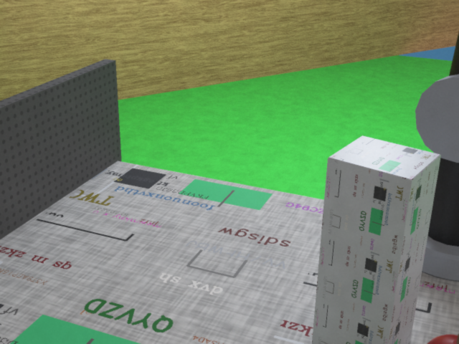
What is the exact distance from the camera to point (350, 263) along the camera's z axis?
57.9cm

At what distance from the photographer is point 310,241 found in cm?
83.5

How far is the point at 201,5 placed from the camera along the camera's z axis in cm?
378.0

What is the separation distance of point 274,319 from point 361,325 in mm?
116

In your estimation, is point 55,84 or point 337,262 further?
point 55,84

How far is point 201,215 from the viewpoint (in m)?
0.90

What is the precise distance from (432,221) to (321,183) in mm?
1921

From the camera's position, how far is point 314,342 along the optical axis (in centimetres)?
63.7

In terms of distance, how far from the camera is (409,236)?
1.809 feet

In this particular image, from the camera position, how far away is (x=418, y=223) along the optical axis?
0.56 metres

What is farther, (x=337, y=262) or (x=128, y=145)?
(x=128, y=145)

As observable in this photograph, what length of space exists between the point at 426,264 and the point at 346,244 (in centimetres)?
23.0

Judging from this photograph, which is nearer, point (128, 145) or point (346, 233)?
point (346, 233)

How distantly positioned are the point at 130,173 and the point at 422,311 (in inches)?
20.42

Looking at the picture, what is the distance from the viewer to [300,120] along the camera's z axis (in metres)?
3.43

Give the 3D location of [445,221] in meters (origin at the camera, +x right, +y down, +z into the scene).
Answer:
(0.258, 0.060, 0.755)

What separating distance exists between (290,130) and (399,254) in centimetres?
275.0

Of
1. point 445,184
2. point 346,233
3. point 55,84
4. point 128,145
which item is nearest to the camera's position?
point 346,233

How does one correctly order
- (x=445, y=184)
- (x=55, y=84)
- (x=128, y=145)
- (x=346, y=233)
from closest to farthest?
(x=346, y=233) → (x=445, y=184) → (x=55, y=84) → (x=128, y=145)

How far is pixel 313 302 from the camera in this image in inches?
27.99

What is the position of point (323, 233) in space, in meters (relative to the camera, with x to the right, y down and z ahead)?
(0.088, 0.057, 0.586)

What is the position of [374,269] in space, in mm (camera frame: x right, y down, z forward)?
(130, 88, 565)
